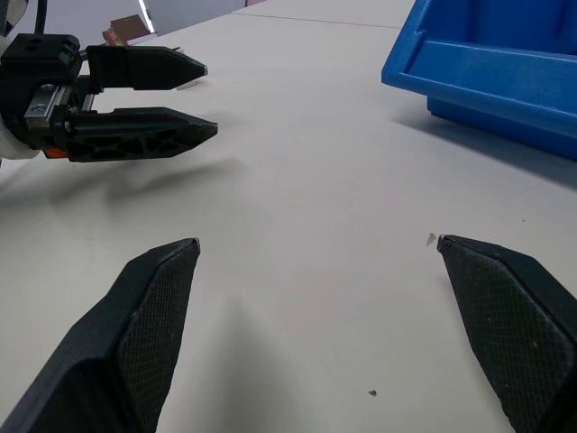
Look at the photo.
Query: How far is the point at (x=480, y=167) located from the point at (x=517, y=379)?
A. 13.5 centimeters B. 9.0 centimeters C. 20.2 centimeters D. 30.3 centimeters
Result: A. 13.5 centimeters
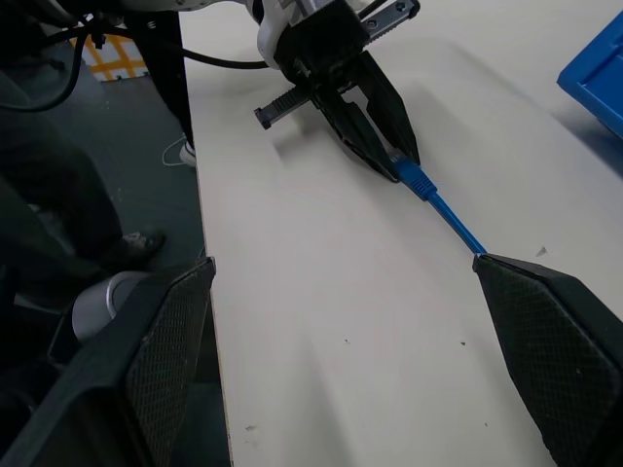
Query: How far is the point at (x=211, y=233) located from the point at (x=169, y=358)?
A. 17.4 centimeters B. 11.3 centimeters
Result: A. 17.4 centimeters
